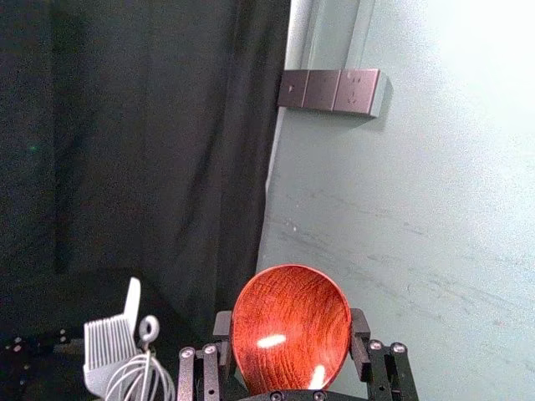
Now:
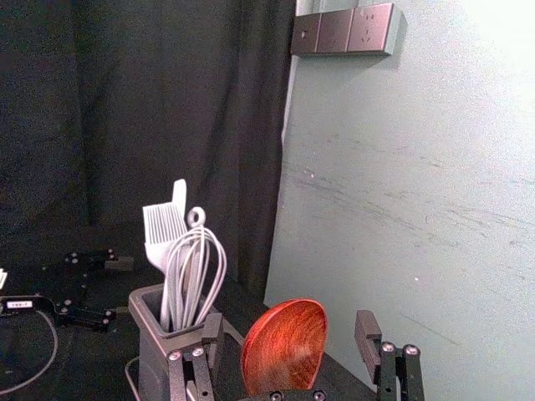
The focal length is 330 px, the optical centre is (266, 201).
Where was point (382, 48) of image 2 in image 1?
[368, 112]
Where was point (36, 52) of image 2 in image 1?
[10, 98]
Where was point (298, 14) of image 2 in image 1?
[286, 68]
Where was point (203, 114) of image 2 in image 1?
[185, 162]
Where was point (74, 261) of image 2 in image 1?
[17, 348]
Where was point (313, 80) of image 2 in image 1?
[298, 133]
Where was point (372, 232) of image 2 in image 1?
[353, 295]
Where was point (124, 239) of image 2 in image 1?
[91, 292]
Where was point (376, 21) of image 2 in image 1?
[362, 85]
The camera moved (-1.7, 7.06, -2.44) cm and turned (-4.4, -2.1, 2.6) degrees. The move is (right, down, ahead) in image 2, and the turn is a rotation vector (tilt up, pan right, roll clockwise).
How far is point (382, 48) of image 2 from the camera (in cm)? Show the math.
Match in image 1: (368, 112)
Lens distortion: small
Without the rotation = (368, 112) rotated by (4.4, 2.1, -2.6) degrees = (379, 78)
Disparity in y = 78 - 48 = 30 px
Pixels from centre = 78 - 201 = -123 px
Depth = (focal length * move down - pixels from centre * move ahead) / disparity = (330 * 7.06 - (-123) * (-2.44)) / 30 = (2329.8 - 300.12) / 30 = 2029.68 / 30 = 67.7 cm
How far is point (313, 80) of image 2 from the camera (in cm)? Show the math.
Match in image 1: (298, 133)
Lens distortion: small
Without the rotation = (298, 133) rotated by (4.4, 2.1, -2.6) degrees = (307, 104)
Disparity in y = 104 - 80 = 24 px
Pixels from centre = 104 - 201 = -97 px
Depth = (focal length * move down - pixels from centre * move ahead) / disparity = (330 * 7.06 - (-97) * (-2.44)) / 24 = (2329.8 - 236.68) / 24 = 2093.12 / 24 = 87.2 cm
